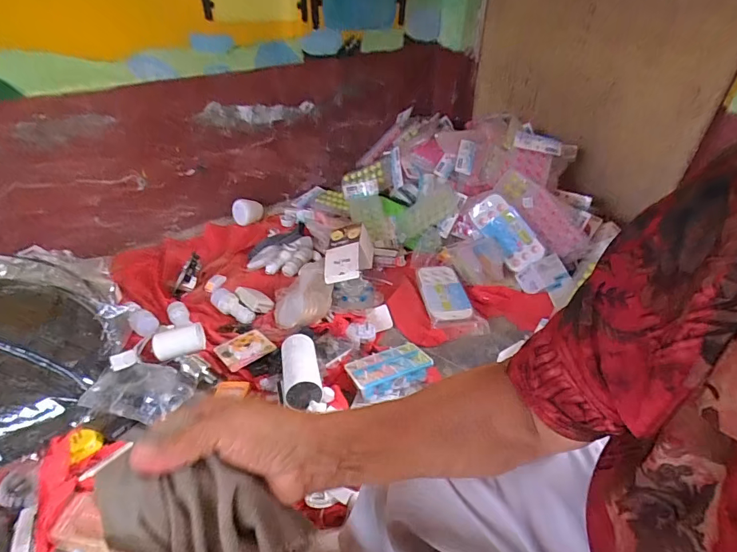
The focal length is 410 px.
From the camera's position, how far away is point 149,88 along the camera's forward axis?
1161mm

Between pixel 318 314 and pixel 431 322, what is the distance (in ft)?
1.041

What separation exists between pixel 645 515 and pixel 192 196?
150.7 centimetres

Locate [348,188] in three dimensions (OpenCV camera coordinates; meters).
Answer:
(-0.075, -0.333, 1.559)

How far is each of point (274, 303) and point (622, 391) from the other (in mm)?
1008

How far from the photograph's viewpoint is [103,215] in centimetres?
130.9

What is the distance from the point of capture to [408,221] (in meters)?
1.490

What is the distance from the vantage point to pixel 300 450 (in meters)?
0.260

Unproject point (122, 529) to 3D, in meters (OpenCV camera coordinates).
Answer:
(-0.134, 0.138, 0.224)

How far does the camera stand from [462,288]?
1.284 meters

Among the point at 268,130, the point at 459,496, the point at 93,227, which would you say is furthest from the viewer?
the point at 268,130

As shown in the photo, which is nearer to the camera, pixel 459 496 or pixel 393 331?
pixel 459 496

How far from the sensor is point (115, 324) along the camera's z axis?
1.039 m

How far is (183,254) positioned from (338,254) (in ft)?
1.835

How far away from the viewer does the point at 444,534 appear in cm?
37.7

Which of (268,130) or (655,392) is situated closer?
(655,392)

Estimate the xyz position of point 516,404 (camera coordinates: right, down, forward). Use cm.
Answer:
(12.3, 10.7, 34.1)

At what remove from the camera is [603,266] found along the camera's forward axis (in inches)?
10.44

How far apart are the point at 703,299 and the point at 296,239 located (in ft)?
4.248

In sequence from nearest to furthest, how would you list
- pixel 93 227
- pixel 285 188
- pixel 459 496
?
pixel 459 496
pixel 93 227
pixel 285 188

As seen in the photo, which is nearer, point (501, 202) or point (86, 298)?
point (86, 298)

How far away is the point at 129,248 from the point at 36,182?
321mm

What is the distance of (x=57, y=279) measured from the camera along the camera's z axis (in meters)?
1.071
